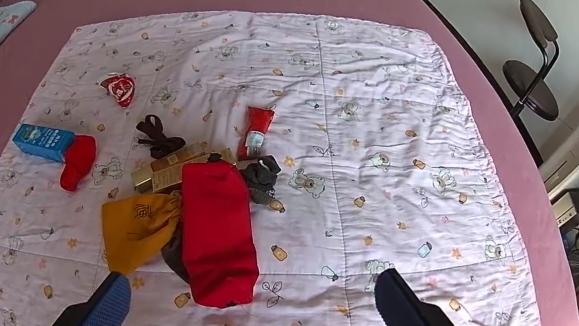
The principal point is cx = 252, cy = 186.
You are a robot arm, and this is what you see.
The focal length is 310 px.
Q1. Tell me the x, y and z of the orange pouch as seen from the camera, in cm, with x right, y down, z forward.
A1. (-15.8, 6.3, 40.9)

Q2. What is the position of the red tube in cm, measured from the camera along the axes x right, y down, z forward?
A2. (0.8, -8.9, 48.9)

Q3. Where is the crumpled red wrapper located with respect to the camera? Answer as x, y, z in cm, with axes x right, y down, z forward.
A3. (-26.9, -19.9, 56.1)

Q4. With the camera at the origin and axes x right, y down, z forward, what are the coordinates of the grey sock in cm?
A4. (1.4, -1.4, 41.8)

